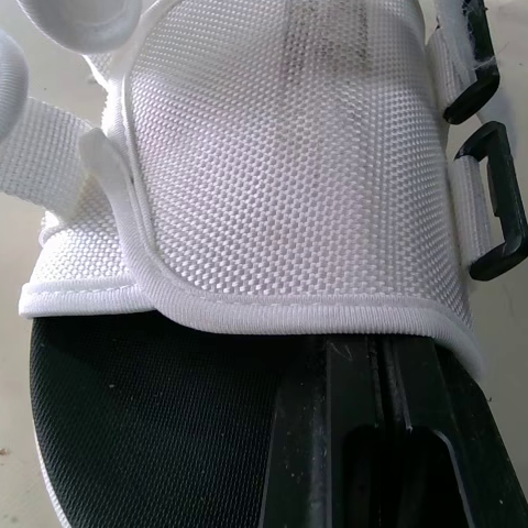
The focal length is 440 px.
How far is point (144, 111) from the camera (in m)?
0.092
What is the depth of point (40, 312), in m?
0.090
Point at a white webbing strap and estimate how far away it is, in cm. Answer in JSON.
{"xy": [34, 167], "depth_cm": 8.7}
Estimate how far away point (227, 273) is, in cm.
7.7
